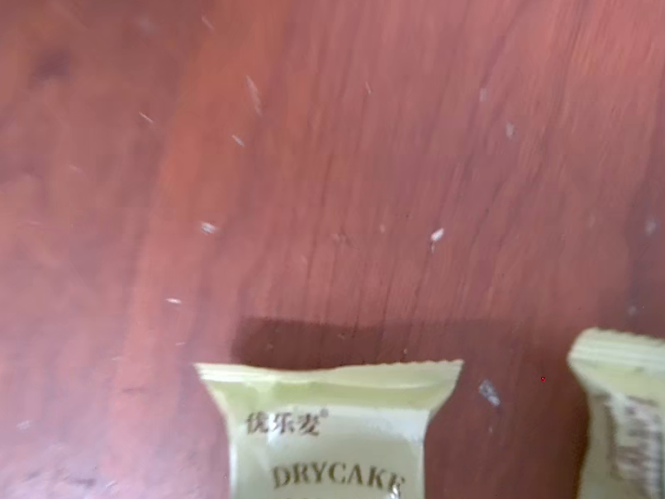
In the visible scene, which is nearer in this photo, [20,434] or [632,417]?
[632,417]

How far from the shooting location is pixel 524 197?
0.441 feet

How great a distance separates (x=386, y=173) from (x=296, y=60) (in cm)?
3.4

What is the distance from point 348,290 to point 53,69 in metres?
0.089

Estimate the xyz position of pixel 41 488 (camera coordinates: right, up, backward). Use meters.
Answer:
(-0.071, -0.055, -0.133)

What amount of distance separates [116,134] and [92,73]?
16mm

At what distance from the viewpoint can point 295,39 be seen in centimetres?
14.2

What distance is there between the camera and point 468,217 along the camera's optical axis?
0.442 ft

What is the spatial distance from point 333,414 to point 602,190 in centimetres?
8.1

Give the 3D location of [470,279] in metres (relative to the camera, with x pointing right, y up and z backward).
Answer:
(0.033, -0.007, -0.133)

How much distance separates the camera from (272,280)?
0.444 ft

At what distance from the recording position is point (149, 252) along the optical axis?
0.453 feet

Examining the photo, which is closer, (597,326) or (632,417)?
(632,417)

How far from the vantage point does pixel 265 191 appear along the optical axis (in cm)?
13.8

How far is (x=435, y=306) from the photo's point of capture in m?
0.132

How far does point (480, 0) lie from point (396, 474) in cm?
10.6

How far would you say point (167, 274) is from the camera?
0.450 feet

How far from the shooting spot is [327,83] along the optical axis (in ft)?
0.460

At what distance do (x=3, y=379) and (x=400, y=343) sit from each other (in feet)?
0.322

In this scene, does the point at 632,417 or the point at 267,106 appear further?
the point at 267,106

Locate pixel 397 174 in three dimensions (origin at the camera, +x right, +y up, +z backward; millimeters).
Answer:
(16, 16, -137)
